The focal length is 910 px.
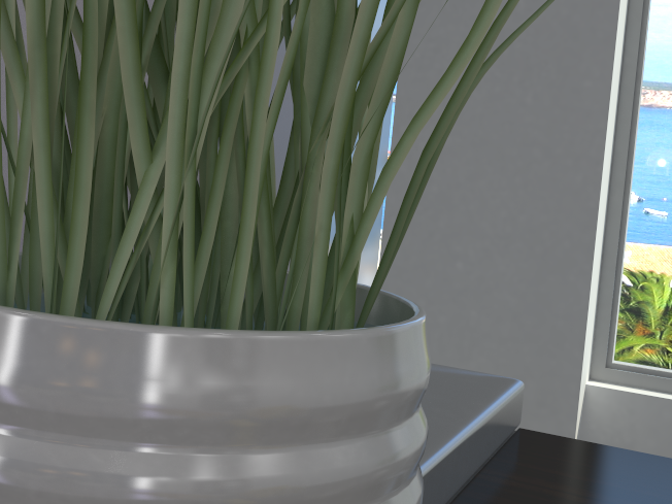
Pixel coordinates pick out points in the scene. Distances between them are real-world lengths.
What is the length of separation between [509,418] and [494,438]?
0.08 meters

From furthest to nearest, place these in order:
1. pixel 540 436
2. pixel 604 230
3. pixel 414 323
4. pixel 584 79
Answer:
1. pixel 604 230
2. pixel 584 79
3. pixel 540 436
4. pixel 414 323

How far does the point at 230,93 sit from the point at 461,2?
3.15 meters

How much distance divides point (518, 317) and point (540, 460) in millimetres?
2235

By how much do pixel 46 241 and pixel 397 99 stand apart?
125 inches

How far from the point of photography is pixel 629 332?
334 centimetres

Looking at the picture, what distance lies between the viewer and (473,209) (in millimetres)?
3245

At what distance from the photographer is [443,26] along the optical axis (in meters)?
3.26

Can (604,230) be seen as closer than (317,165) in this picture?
No

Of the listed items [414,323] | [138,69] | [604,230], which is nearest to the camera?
[138,69]

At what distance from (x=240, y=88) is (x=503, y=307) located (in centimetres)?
307

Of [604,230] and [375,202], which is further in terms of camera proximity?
[604,230]

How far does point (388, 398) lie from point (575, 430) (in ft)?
10.1

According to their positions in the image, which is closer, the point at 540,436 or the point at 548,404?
the point at 540,436

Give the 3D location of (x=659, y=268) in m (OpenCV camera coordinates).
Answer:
(1.14, 0.06, 3.29)

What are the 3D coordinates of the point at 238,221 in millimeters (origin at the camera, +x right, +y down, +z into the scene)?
(-26, -8, 246)

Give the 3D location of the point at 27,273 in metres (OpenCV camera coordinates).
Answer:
(-0.09, 0.01, 0.25)

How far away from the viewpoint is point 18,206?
0.22 meters

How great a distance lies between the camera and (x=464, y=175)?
3254mm

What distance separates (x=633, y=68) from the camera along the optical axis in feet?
10.7

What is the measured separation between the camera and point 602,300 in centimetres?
334

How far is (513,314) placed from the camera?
3.21 m

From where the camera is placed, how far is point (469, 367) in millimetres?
3274
